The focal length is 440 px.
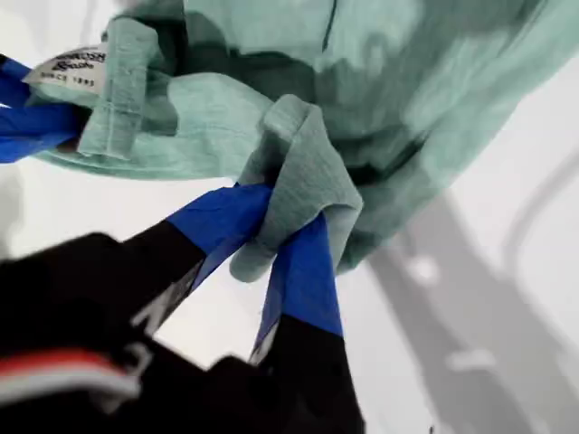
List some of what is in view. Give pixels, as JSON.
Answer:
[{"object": "t-shirt", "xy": [406, 80]}, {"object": "white label", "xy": [77, 65]}]

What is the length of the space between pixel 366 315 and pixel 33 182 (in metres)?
0.302

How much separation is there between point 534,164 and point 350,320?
119mm

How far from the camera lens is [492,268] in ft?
0.627

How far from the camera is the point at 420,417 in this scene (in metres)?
0.232

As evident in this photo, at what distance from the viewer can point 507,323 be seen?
0.194 meters

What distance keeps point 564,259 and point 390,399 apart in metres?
0.117

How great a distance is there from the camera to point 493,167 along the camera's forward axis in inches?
7.09

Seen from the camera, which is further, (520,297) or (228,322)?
(228,322)

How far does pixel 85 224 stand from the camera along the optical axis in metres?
0.351

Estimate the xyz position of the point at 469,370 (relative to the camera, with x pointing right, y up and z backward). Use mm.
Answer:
(86, -72, -210)

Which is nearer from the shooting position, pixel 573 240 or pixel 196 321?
pixel 573 240

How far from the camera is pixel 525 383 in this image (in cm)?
19.8

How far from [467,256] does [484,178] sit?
1.39 inches

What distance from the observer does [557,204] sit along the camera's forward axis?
17.0 centimetres

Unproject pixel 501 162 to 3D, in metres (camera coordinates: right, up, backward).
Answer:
(0.085, 0.022, -0.178)

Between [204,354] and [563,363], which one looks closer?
[563,363]

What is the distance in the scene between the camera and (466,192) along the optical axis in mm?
188
